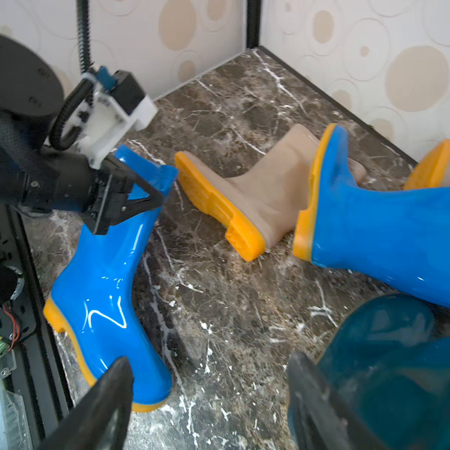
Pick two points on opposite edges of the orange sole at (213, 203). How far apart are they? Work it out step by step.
Actual span ≈ 22.0 cm
Endpoints: (175, 161), (260, 254)
Span in the image = sqrt((260 - 175)^2 + (254 - 161)^2) = 126 px
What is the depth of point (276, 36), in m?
0.668
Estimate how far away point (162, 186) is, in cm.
34.3
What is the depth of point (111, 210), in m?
0.249
